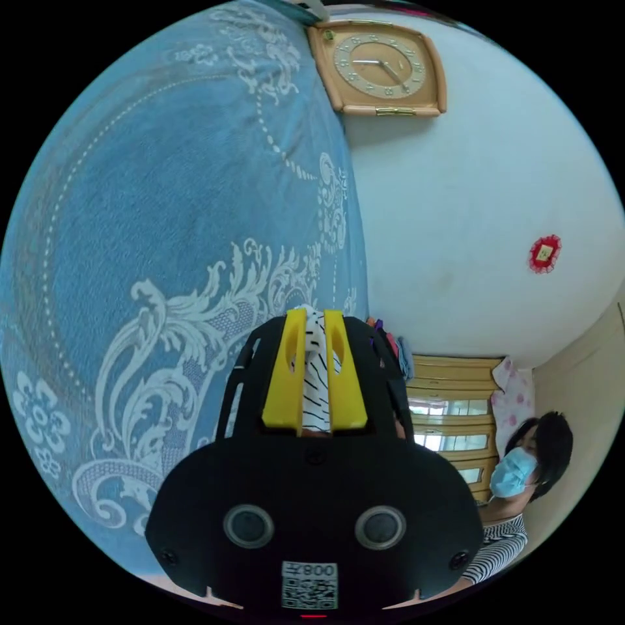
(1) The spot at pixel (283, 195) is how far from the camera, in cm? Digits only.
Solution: 25.2
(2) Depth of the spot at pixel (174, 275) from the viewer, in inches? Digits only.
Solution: 4.7
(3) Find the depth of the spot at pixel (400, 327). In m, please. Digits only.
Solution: 1.933
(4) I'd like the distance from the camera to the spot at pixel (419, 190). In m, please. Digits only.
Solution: 0.713
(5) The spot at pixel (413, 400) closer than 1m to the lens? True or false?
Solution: False.
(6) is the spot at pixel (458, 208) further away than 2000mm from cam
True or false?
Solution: False.
